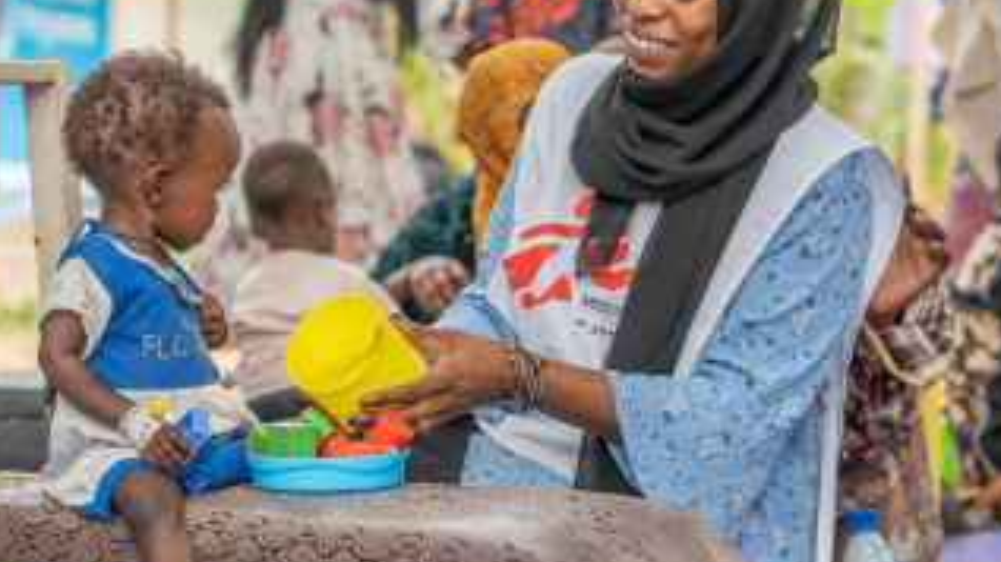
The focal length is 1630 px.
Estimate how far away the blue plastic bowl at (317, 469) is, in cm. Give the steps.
Opposite edges: (250, 474), (405, 471)
Real size ≈ 20.6 cm
Apparent size = √((405 − 250)² + (474 − 471)²) = 155 px
Depth = focal length × real size / apparent size = 1630 × 20.6 / 155 = 216.6 cm
